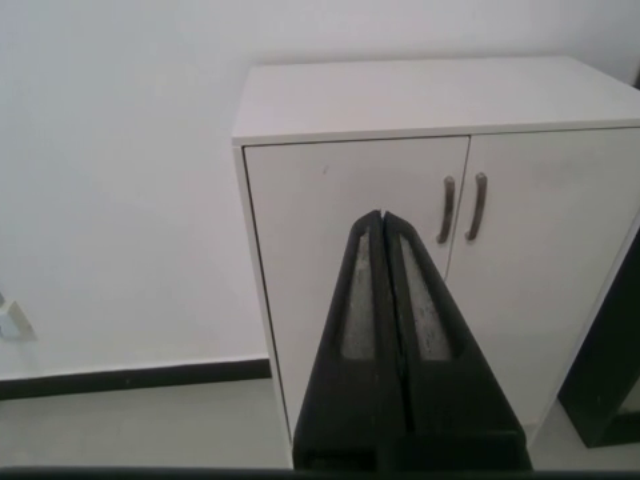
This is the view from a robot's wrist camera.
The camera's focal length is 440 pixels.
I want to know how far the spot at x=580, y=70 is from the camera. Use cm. 69.0cm
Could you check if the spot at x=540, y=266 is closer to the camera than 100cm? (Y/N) Y
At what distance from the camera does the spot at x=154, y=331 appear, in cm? 110.7cm
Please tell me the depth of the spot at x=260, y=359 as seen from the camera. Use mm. 1172mm
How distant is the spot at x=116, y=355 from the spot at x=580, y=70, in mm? 1205mm
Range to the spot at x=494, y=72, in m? 0.679m
